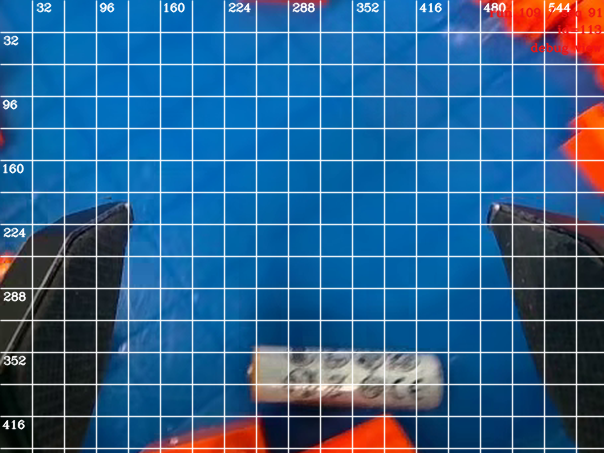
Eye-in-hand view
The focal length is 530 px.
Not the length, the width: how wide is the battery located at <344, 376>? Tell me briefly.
About 14 mm, judging by the image.

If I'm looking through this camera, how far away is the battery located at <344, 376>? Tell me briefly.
The battery located at <344, 376> sits about 129 mm away.

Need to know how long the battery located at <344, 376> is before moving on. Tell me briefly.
About 48 mm.

